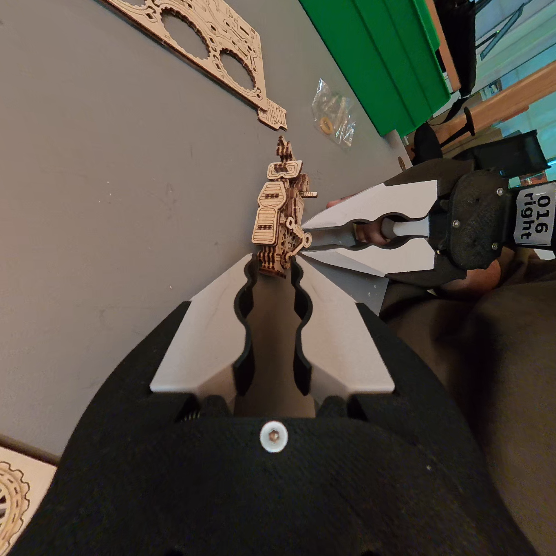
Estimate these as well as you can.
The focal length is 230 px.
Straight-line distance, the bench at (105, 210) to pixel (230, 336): 8.9 cm.
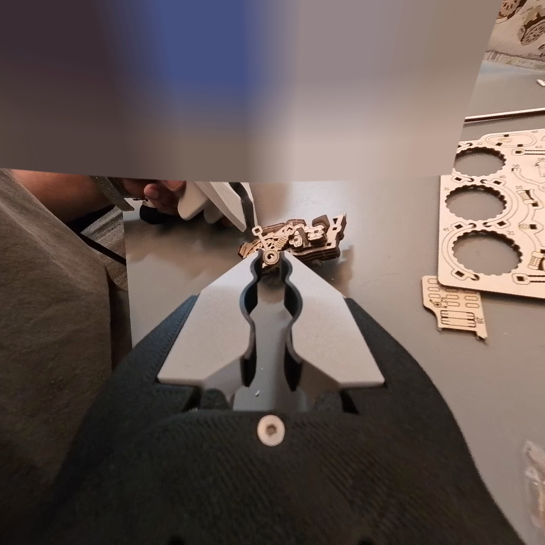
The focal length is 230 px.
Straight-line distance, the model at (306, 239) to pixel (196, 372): 11.8 cm.
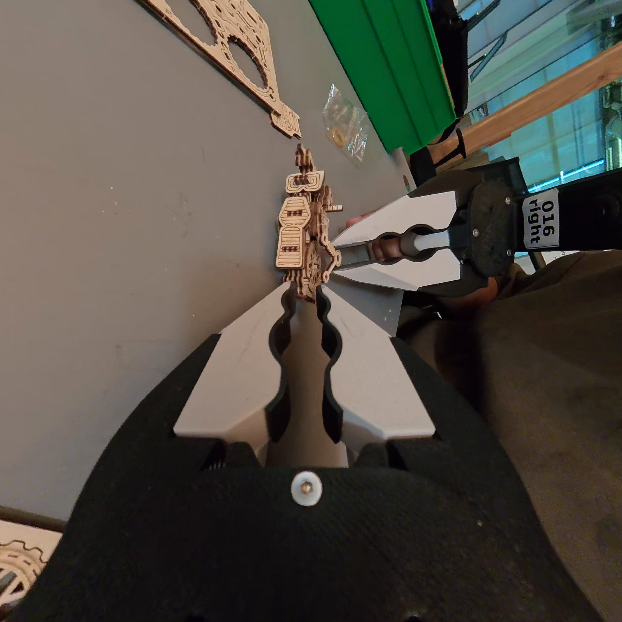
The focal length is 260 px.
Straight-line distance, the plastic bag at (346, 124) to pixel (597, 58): 277.9 cm.
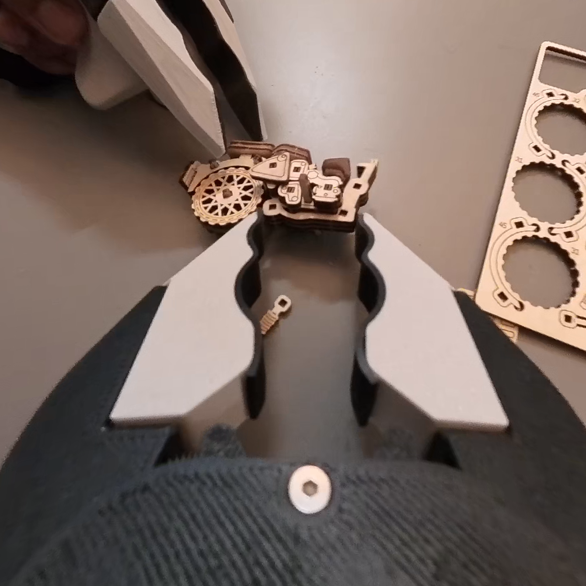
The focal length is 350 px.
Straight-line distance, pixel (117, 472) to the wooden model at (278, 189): 11.5 cm.
